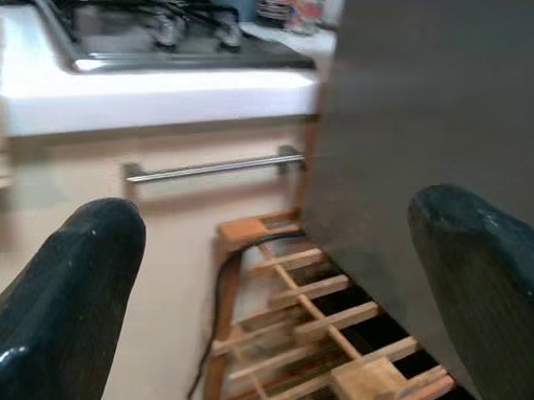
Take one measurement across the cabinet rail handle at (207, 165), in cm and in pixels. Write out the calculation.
Physical size ≈ 19.3 cm
Opposite edges: (125, 174), (303, 155)
Size in pixels = √((303 - 125)² + (174 - 155)²) = 179 px
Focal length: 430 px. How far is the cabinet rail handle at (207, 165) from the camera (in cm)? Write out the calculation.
Depth = focal length × physical size / size in pixels = 430 × 19.3 / 179 = 46.4 cm
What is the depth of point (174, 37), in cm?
43.7
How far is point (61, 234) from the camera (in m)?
0.08
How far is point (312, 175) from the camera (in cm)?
45.2
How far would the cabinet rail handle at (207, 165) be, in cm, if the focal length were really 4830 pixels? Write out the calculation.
Depth = focal length × physical size / size in pixels = 4830 × 19.3 / 179 = 520.8 cm
